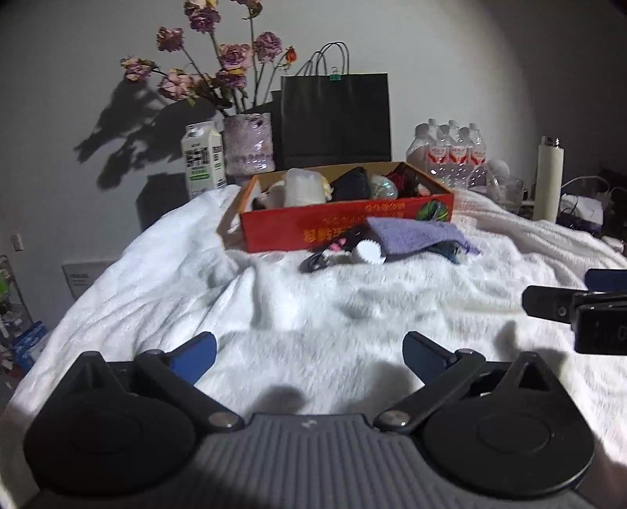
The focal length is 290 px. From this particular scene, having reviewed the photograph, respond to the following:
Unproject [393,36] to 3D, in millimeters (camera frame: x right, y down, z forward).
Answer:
(226, -616, 600)

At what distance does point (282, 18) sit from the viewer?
589mm

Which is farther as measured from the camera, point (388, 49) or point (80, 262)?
point (80, 262)

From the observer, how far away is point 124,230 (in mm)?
863

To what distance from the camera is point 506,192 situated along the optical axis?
48.0cm

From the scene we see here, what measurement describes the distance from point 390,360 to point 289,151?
55.9 cm

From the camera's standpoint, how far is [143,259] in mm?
370

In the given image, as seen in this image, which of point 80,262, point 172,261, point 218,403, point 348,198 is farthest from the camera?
point 80,262

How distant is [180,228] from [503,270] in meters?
0.473

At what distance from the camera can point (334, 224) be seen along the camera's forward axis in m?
0.422

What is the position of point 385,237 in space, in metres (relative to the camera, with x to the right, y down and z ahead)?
(0.093, -0.031, 0.360)

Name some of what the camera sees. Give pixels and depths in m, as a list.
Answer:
- red cardboard box [278,229]: 0.420 m
- white fleece blanket [314,305]: 0.293 m
- purple cloth [415,235]: 0.358 m

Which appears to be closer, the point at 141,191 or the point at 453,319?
the point at 453,319

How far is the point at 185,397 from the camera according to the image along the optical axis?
6.7 cm

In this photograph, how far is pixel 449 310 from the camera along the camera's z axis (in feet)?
0.791

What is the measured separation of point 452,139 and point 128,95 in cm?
98.3

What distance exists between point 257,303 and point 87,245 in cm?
102.4

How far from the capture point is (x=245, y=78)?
0.528m
